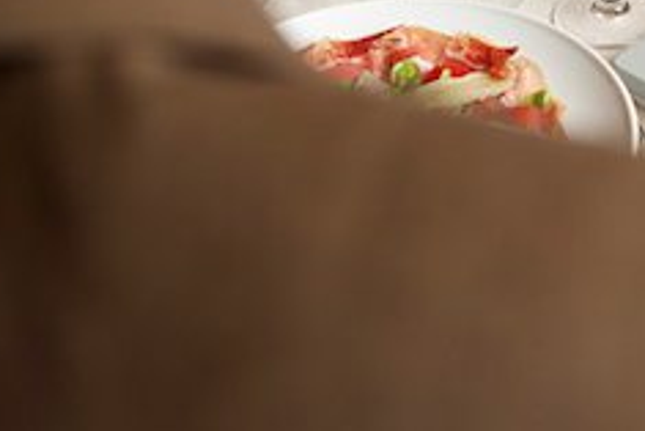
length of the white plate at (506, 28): 0.7 ft
